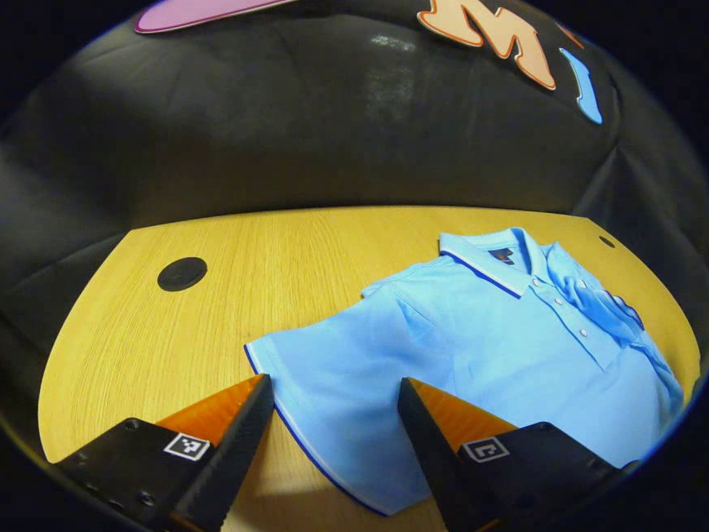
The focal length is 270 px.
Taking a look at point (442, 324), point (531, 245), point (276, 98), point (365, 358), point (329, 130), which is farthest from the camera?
point (531, 245)

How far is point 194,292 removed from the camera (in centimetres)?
18.4

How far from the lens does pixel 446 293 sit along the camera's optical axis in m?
0.220

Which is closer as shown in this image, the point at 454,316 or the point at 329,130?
the point at 454,316

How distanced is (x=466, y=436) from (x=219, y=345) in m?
0.153

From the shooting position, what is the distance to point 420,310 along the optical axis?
194 mm

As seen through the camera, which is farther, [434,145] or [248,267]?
[434,145]

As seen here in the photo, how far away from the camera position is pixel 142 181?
22.5cm

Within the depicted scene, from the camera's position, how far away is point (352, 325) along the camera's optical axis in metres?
0.168

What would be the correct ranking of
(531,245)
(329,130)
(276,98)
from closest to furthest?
1. (276,98)
2. (329,130)
3. (531,245)

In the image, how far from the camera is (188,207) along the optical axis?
28.0 cm

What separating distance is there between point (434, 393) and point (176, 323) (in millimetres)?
179

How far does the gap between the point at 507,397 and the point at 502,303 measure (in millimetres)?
110

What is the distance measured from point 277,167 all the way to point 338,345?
0.802ft

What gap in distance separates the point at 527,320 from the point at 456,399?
14.3 cm

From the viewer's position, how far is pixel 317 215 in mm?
321

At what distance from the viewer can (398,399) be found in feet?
0.425

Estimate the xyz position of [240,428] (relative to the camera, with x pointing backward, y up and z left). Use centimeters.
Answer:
(-7.8, -7.5, 4.5)

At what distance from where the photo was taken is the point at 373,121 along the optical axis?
269 mm

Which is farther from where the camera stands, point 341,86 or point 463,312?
point 341,86

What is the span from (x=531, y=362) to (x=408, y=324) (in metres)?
0.112

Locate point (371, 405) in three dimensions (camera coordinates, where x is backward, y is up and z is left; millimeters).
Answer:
(-126, -88, -11)

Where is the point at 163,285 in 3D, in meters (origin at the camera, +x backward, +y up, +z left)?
(-0.184, -0.017, 0.167)
